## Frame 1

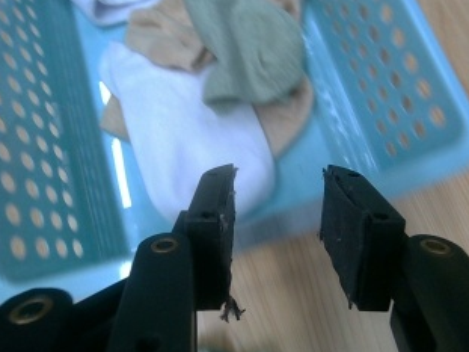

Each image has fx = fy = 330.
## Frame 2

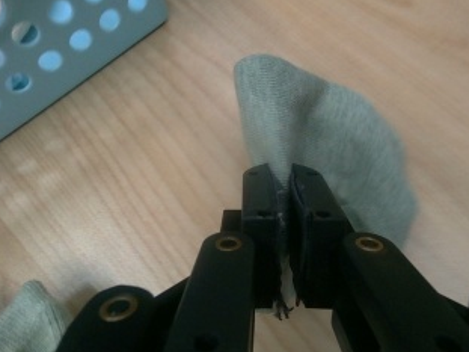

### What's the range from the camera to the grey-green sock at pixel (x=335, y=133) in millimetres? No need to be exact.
I'd say 126 millimetres.

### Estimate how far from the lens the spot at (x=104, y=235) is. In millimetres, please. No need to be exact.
The depth is 136 millimetres.

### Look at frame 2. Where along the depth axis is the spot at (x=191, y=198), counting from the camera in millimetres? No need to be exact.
About 139 millimetres from the camera.

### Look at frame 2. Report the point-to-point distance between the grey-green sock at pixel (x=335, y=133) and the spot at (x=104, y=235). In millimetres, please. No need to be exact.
About 101 millimetres apart.

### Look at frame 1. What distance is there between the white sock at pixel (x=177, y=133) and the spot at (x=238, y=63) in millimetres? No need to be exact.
Roughly 56 millimetres in a straight line.

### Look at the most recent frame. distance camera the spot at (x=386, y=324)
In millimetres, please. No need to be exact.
I'd estimate 51 millimetres.

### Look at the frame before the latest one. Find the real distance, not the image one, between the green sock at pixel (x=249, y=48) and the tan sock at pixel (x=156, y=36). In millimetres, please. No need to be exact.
They're about 66 millimetres apart.

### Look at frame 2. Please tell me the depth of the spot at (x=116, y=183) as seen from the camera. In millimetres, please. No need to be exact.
That's 143 millimetres.

